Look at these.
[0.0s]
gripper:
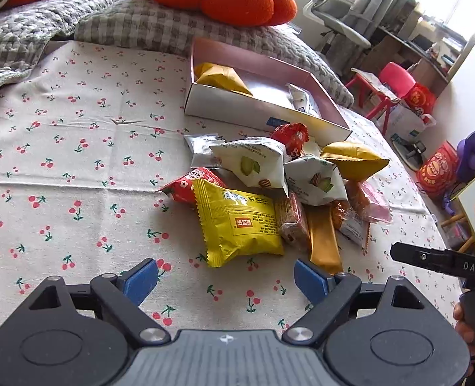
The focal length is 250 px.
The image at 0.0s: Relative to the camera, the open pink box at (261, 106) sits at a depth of 0.303 m.
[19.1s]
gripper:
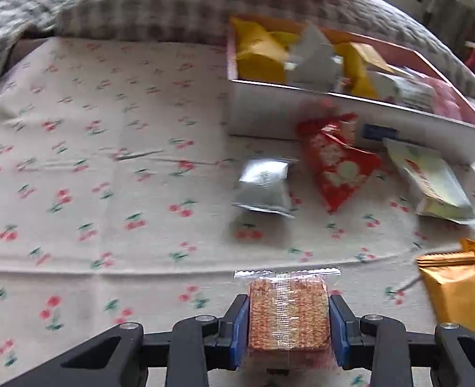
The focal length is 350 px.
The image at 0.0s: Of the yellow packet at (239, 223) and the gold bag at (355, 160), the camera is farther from the gold bag.
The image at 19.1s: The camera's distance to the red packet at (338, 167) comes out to 0.224 m.
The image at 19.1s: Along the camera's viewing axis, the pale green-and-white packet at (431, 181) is 0.239 m out.
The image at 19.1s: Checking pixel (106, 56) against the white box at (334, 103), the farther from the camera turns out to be pixel (106, 56).
